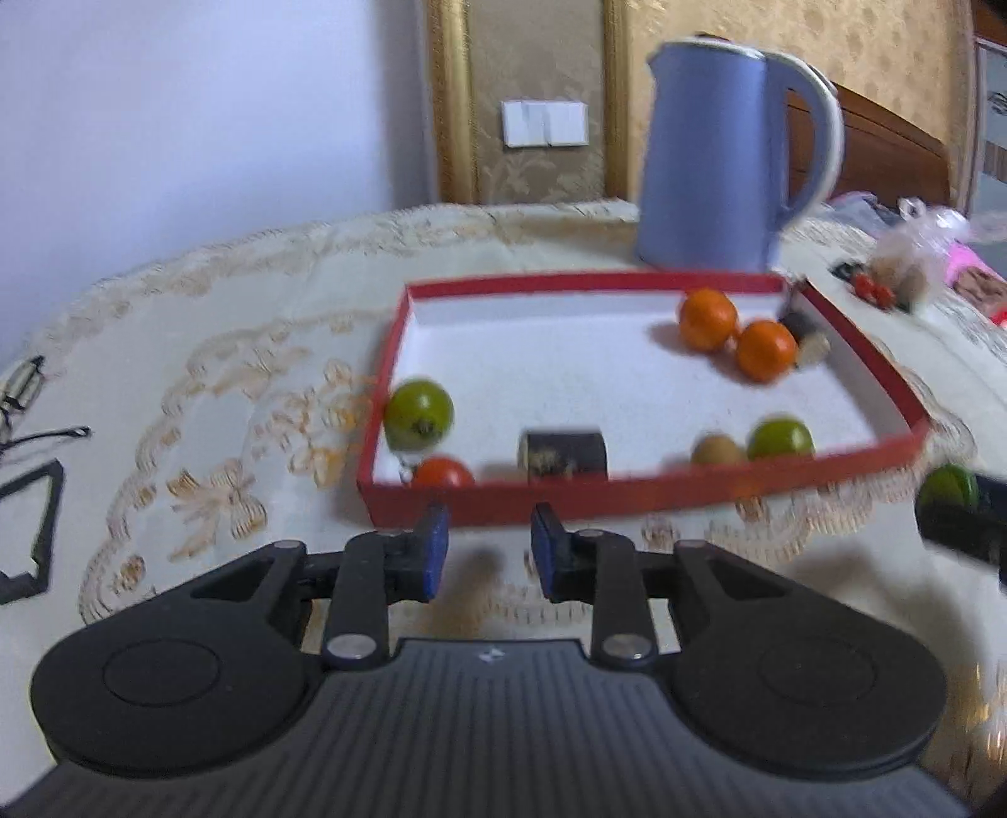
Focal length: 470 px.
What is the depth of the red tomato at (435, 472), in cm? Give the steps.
True span ≈ 2.4 cm
Endpoints: (413, 472), (470, 472)
Span in the image = 470 - 413 = 57 px
Distance from the camera = focal length × true span / span in the image = 470 × 2.4 / 57 = 19.8 cm
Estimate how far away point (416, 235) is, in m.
0.513
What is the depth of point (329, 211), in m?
0.841
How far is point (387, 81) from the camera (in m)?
0.731
